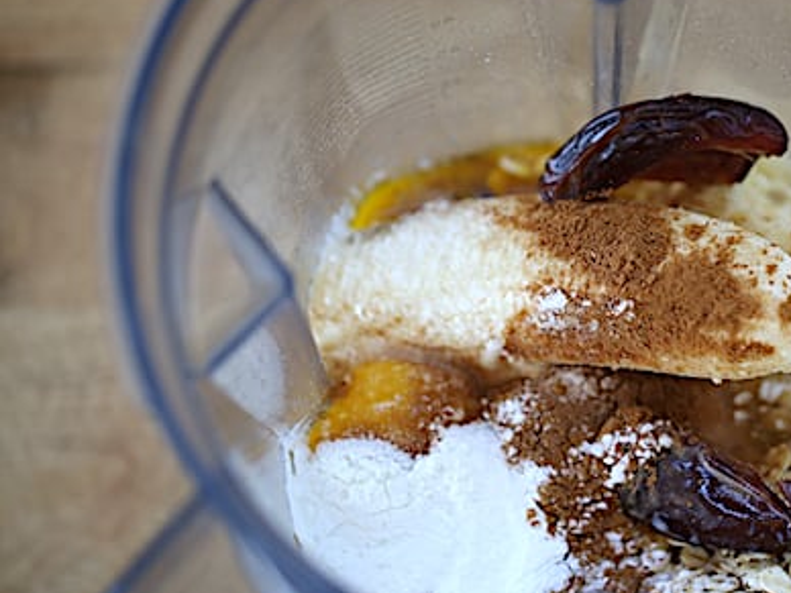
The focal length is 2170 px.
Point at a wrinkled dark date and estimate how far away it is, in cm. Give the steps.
Location: (663, 145)
Opposite edges: (543, 172), (781, 125)
Apparent size = √((781 - 543)² + (172 - 125)²) = 243 px
Actual size ≈ 4.0 cm
Distance from the camera = focal length × actual size / apparent size = 2170 × 4.0 / 243 = 35.7 cm
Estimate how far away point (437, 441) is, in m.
0.349
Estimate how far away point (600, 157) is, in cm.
35.5
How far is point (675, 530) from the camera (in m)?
0.345
